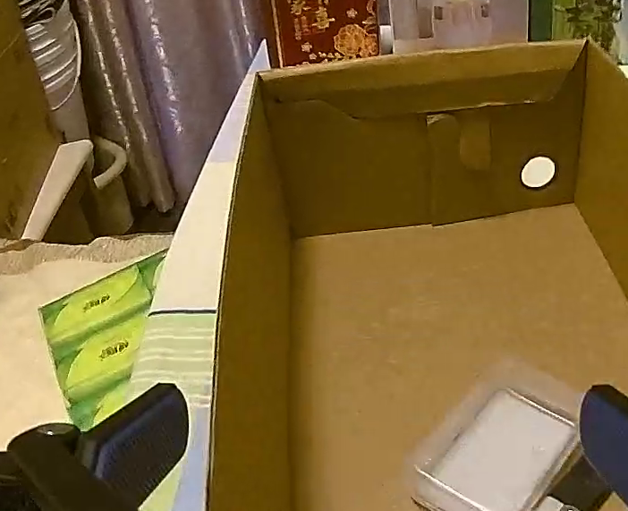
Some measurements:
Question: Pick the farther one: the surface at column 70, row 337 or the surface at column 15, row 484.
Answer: the surface at column 70, row 337

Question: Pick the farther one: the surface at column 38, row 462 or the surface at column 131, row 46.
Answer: the surface at column 131, row 46

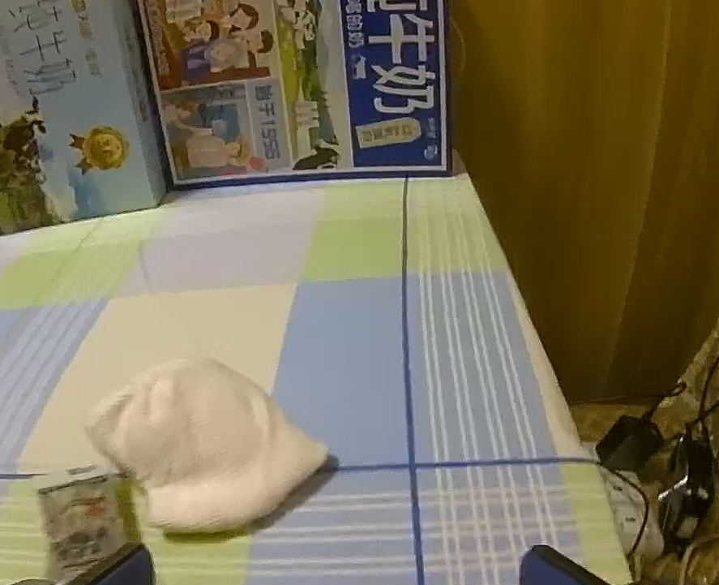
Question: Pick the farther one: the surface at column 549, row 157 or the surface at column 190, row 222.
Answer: the surface at column 549, row 157

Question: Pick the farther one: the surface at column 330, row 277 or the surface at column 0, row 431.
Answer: the surface at column 330, row 277

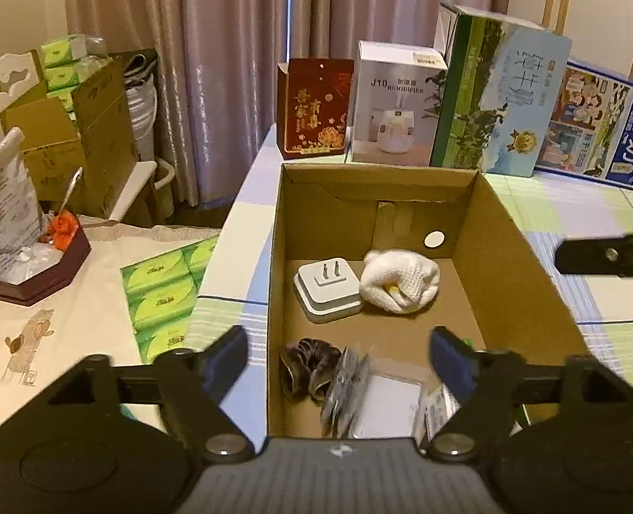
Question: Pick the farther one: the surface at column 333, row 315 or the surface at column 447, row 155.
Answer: the surface at column 447, row 155

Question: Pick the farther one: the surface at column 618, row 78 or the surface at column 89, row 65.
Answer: the surface at column 89, row 65

